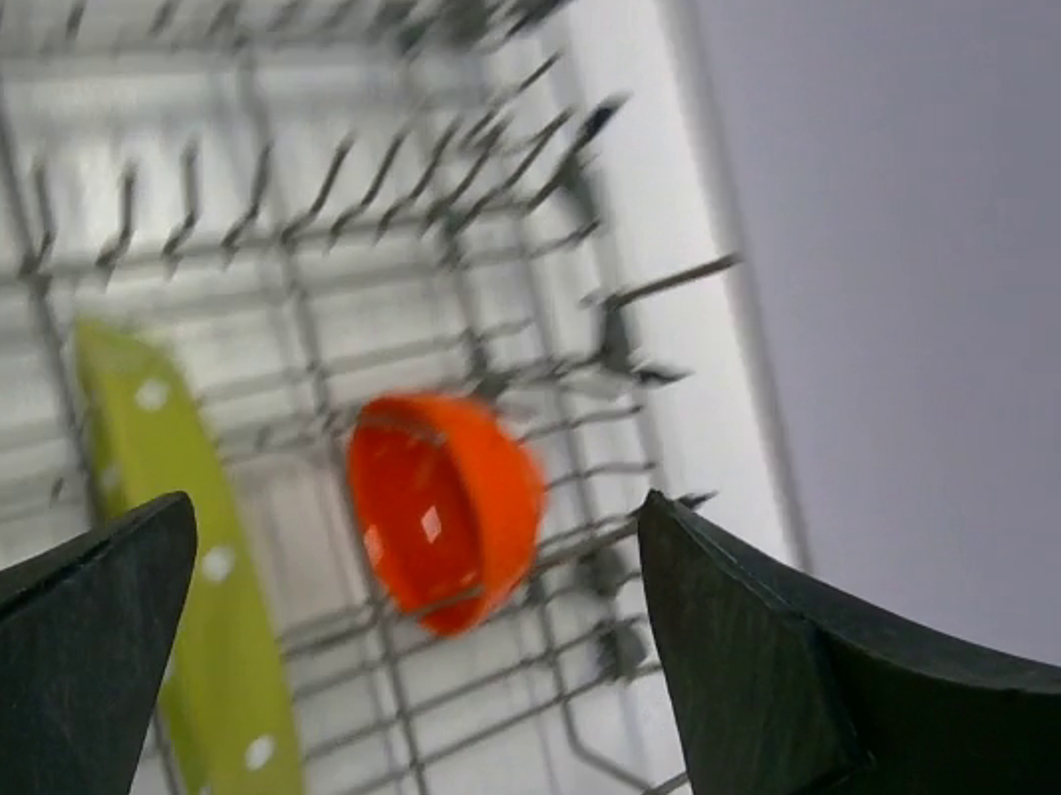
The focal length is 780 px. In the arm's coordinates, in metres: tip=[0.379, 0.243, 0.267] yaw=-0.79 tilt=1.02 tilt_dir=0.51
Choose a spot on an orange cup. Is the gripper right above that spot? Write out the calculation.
Orange cup: at (432, 565)
Going straight down, the gripper lands at: (232, 498)
Gap right in the picture: about 0.089 m
Gap up in the picture: about -0.031 m
Picture right, in the arm's axes = (cos(yaw), sin(yaw)) = (cos(-0.79), sin(-0.79)) = (0.704, -0.710)
Picture up, in the arm's axes = (-sin(yaw), cos(yaw)) = (0.710, 0.704)
Move = gap right * picture right + gap up * picture up = 0.089 * (0.704, -0.710) + (-0.031) * (0.710, 0.704) = (0.041, -0.085) m
Goal = tip + move = (0.379, 0.243) + (0.041, -0.085) = (0.420, 0.158) m
Length of the move = sqrt(0.041^2 + (-0.085)^2) = 0.094 m
Lined up (within 0.02 m)? 0.094 >= 0.02, so no
